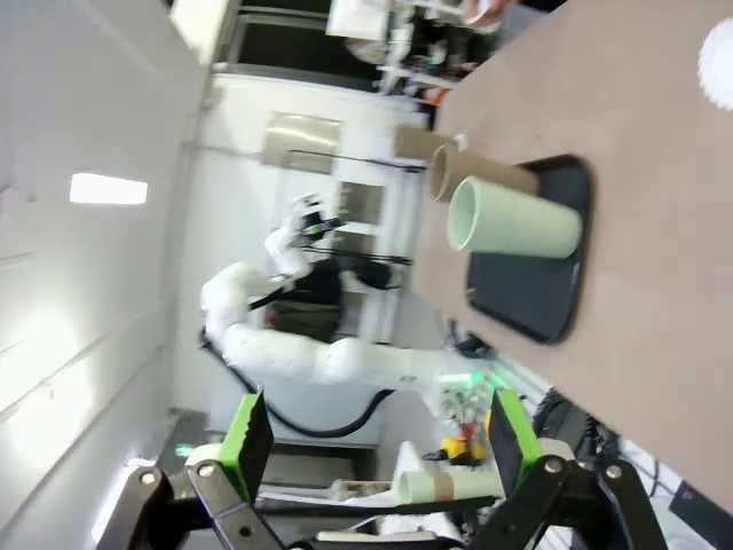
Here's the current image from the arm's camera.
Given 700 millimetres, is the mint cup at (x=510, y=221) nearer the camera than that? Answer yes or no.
Yes.
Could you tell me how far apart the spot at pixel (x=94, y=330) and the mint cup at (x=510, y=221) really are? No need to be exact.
About 287 centimetres.
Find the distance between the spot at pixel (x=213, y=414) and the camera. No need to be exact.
About 428 centimetres.
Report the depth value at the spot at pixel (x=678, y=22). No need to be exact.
About 29 centimetres.
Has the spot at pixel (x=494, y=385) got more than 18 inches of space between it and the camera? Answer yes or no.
Yes.
